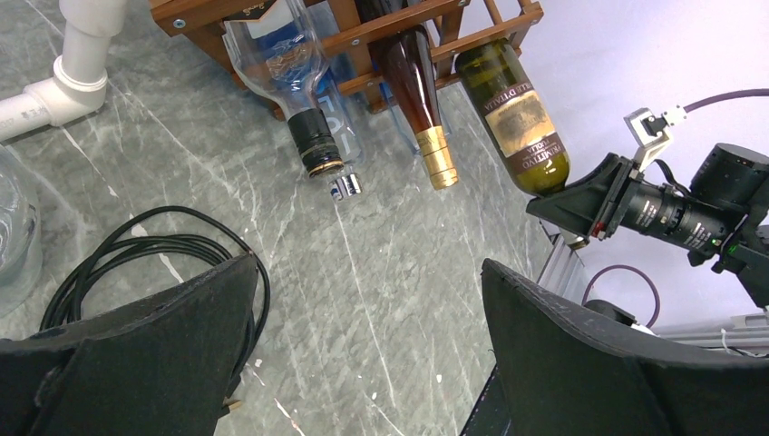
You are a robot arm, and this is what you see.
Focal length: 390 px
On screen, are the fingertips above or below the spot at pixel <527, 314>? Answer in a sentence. The fingertips appear above the spot at pixel <527, 314> in the camera image.
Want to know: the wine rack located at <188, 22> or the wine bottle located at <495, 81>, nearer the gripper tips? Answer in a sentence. Between the wine rack and the wine bottle located at <495, 81>, the closer to the fingers is the wine rack.
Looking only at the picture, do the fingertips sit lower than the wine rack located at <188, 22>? Yes.
